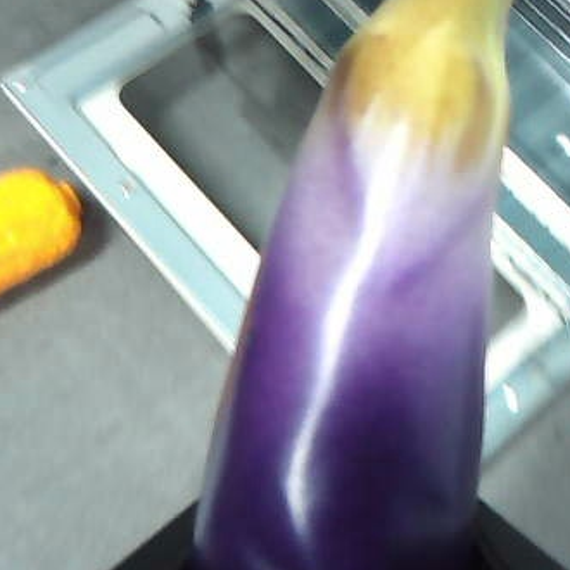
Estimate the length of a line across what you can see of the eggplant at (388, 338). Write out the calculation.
True span ≈ 2.8 cm
Edge pixels: (243, 329), (484, 344)
Apparent span = √((484 − 243)² + (344 − 329)²) = 241 px
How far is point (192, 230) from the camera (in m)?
0.410
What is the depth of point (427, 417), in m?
0.084
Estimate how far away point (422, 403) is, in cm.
8.4
